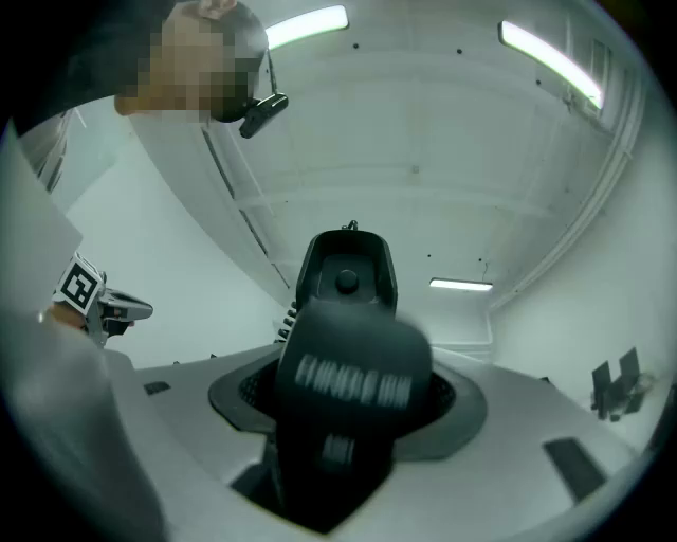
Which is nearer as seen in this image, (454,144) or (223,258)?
(454,144)

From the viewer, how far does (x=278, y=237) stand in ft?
10.818

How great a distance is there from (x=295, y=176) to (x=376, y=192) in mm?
1187

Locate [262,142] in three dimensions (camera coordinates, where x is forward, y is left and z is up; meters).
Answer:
(1.722, 1.096, 1.708)

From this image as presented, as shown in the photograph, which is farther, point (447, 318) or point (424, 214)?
point (447, 318)

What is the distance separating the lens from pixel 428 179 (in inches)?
69.36

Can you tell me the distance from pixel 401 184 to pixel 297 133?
4.851 feet

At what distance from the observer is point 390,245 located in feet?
9.212

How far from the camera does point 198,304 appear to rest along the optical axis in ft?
5.938

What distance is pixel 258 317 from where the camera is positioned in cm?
315.2

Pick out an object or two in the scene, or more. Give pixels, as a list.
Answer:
- black telephone handset (349,366)

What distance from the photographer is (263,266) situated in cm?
353.6

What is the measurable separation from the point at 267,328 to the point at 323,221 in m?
2.755

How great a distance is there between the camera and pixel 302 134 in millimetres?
1617

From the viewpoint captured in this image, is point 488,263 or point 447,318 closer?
point 488,263

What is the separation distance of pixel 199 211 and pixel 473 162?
12.559 ft

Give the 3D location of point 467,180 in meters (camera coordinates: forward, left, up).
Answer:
(1.605, -1.606, 1.120)

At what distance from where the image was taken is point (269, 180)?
221.2 centimetres
